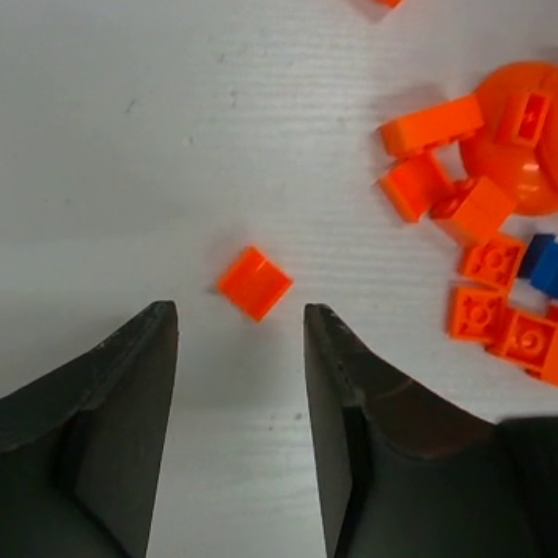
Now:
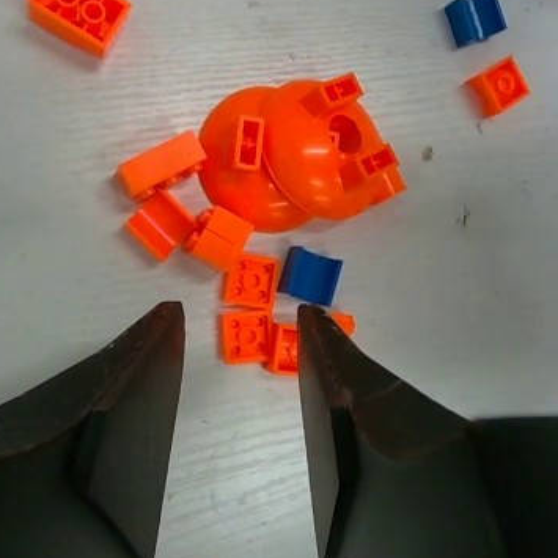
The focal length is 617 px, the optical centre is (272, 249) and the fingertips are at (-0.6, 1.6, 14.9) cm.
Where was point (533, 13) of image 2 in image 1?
out of view
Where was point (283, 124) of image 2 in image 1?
out of view
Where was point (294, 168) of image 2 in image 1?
out of view
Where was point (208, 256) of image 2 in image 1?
[465, 226]
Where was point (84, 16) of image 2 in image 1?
out of view
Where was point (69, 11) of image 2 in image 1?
out of view
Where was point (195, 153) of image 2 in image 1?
[474, 118]
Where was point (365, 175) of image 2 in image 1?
out of view
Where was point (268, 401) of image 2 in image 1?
[481, 385]
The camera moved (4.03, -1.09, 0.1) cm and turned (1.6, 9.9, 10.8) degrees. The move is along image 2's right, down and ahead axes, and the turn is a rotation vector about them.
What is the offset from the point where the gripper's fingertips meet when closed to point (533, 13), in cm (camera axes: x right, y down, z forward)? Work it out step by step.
Same point in image 1: out of view, so can't triangulate
Depth ≈ 23.4 cm
Right of the camera = (x − centre x) × depth ÷ focal length = (533 − 272) × 23.4 ÷ 617 = 9.9 cm
Down from the camera = (y − centre y) × depth ÷ focal length = (13 − 249) × 23.4 ÷ 617 = -9.0 cm
Offset = (right, down, depth) − fingertips = (9.9, -9.0, 23.4) − (-0.6, 1.6, 14.9) = (10.5, -10.6, 8.5) cm
Is that point where the fingertips would close? no
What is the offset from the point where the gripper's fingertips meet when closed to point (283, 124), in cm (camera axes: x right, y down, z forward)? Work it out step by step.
Same point in image 1: out of view, so can't triangulate
Depth ≈ 18.2 cm
Right of the camera = (x − centre x) × depth ÷ focal length = (283 − 272) × 18.2 ÷ 617 = 0.3 cm
Down from the camera = (y − centre y) × depth ÷ focal length = (124 − 249) × 18.2 ÷ 617 = -3.7 cm
Offset = (right, down, depth) − fingertips = (0.3, -3.7, 18.2) − (-0.6, 1.6, 14.9) = (0.9, -5.3, 3.3) cm
Is that point where the fingertips would close? no
